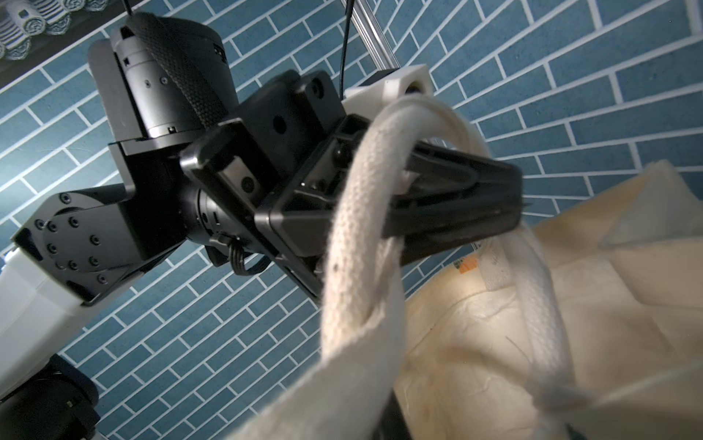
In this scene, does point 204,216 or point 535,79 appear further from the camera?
point 535,79

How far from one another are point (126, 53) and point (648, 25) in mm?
417

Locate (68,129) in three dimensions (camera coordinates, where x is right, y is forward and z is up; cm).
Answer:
(-55.0, 47.2, 18.0)

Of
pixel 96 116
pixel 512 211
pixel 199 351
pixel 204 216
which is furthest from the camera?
pixel 199 351

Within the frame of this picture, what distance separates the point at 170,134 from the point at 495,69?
446 mm

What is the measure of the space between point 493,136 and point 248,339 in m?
0.69

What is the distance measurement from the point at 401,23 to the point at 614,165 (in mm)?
433

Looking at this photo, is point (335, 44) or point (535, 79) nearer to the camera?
point (535, 79)

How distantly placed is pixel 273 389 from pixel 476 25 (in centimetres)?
83.2

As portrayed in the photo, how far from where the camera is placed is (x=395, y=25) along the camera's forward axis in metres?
0.51

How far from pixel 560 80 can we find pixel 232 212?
1.387ft

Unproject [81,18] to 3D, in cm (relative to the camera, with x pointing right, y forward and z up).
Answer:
(-50.4, 45.6, 36.2)

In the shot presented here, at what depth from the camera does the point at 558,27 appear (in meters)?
0.29

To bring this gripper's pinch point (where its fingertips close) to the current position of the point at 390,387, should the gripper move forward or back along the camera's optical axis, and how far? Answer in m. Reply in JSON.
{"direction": "back", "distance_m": 0.035}

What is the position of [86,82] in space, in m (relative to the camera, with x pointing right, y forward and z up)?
(-0.511, 0.469, 0.261)

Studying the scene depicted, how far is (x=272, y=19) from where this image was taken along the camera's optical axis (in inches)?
20.83

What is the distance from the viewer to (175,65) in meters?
0.12

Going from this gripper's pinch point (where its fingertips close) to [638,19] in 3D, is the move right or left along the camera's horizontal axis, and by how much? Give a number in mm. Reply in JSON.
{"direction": "right", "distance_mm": 269}

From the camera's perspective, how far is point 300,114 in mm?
105

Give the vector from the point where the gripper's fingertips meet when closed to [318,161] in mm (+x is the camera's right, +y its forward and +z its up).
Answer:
(-14, 2, 75)

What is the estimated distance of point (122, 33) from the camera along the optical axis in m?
0.12

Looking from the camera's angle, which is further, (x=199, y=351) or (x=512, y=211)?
(x=199, y=351)

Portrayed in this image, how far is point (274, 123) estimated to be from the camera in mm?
98

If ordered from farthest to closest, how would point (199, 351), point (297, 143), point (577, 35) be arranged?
point (199, 351) → point (577, 35) → point (297, 143)

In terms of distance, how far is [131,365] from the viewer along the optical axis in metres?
0.56

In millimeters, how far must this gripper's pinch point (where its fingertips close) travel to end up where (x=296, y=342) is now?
612

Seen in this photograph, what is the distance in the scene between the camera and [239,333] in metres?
0.60
